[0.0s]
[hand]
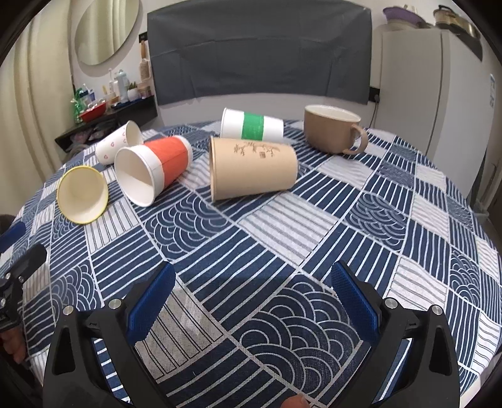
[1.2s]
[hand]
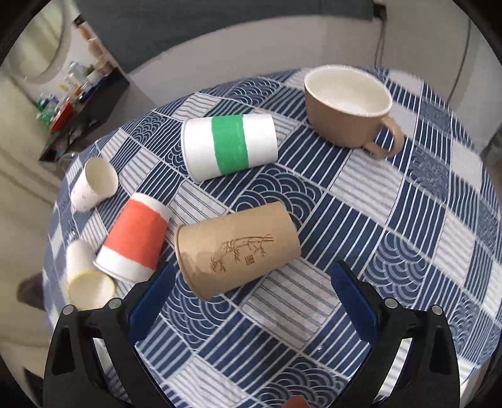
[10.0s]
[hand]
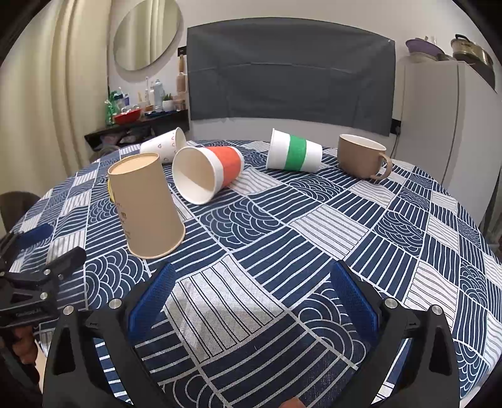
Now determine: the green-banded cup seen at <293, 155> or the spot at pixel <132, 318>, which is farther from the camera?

The green-banded cup seen at <293, 155>

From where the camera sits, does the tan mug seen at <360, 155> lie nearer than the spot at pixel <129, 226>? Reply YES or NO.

NO

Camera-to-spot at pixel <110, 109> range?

92.6 cm

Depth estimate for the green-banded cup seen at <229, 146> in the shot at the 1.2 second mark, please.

17.6 cm

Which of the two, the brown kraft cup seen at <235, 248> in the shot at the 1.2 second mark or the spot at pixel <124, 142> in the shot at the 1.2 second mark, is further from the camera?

The spot at pixel <124, 142> in the shot at the 1.2 second mark

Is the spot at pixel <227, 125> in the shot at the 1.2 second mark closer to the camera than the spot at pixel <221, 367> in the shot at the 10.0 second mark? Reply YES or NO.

NO

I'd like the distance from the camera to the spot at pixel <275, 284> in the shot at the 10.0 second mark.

14.9 cm

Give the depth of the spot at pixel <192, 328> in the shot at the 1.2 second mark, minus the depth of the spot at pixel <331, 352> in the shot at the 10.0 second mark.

7.5 cm

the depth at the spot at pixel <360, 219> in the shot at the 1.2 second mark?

17.3 cm

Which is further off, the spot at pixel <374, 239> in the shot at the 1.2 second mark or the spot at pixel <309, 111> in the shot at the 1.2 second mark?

The spot at pixel <309, 111> in the shot at the 1.2 second mark

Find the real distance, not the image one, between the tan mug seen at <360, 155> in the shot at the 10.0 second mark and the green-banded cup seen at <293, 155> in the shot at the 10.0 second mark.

12.5 cm

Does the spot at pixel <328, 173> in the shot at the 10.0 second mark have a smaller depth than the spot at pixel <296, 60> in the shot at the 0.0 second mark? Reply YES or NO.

YES

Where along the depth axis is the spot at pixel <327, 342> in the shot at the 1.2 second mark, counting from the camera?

13.8 cm

